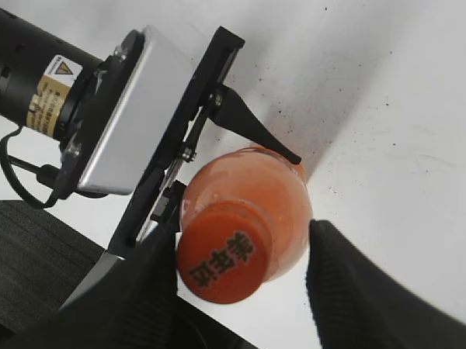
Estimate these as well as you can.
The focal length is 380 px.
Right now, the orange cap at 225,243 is one centimetre from the gripper tips.
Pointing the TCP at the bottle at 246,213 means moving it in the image up.
